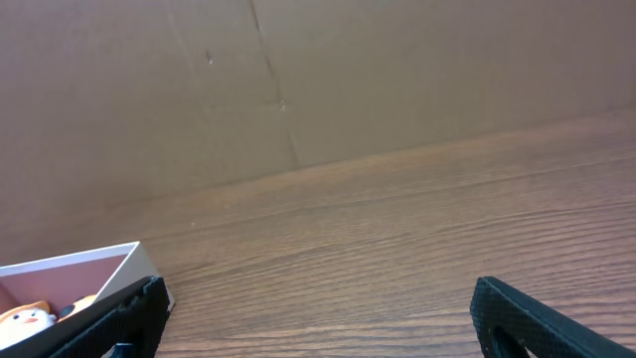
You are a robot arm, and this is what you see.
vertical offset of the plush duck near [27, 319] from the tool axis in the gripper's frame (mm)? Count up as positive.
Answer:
-211
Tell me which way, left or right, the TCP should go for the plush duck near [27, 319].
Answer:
left
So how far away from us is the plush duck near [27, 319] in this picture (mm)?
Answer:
344
